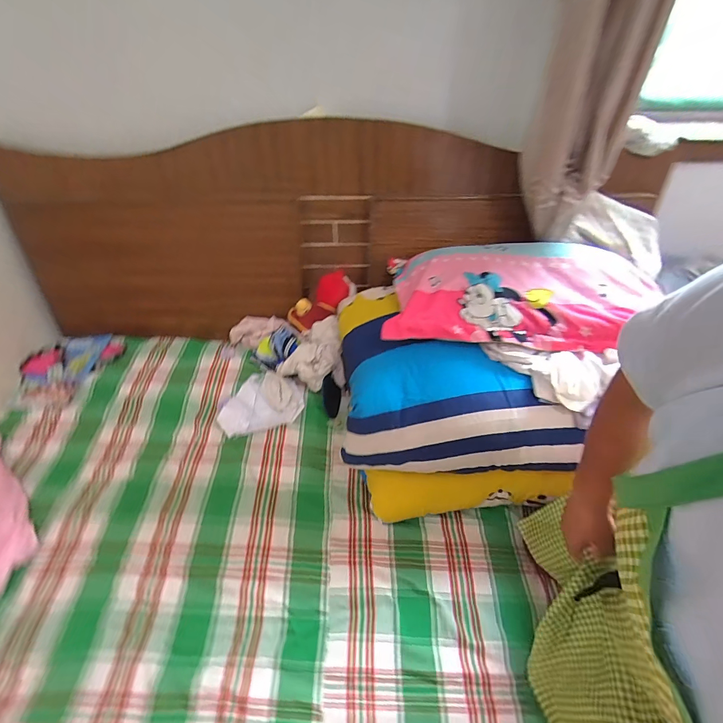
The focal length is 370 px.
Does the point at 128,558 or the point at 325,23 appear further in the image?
the point at 128,558

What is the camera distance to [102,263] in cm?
96.9

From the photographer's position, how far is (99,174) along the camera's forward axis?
97.0cm

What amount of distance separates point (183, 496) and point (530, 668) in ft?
2.545

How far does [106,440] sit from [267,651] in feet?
2.093

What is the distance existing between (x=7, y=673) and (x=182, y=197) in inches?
40.18

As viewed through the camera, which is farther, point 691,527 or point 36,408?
point 36,408

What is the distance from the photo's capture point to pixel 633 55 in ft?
2.328

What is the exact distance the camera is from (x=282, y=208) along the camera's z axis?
0.989 metres

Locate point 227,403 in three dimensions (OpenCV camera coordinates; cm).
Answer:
(-35.7, 11.1, 97.5)

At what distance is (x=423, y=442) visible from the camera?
2.294 ft

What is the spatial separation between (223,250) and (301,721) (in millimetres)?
1021

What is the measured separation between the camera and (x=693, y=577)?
0.213 meters

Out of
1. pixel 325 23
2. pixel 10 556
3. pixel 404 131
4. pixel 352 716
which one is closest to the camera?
pixel 325 23

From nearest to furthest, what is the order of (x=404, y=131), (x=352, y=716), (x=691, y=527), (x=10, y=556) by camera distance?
(x=691, y=527) → (x=352, y=716) → (x=10, y=556) → (x=404, y=131)

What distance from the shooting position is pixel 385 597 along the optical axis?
71.2 cm

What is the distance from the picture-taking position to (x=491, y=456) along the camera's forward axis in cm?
70.5

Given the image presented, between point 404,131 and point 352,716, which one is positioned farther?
point 404,131

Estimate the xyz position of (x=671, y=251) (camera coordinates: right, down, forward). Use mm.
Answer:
(1037, -369, 1223)

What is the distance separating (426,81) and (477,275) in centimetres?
58.6

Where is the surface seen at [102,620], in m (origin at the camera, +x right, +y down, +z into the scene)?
(-0.487, 0.486, 0.687)

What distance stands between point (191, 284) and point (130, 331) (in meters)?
0.288

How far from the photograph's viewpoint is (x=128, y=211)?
0.910 m
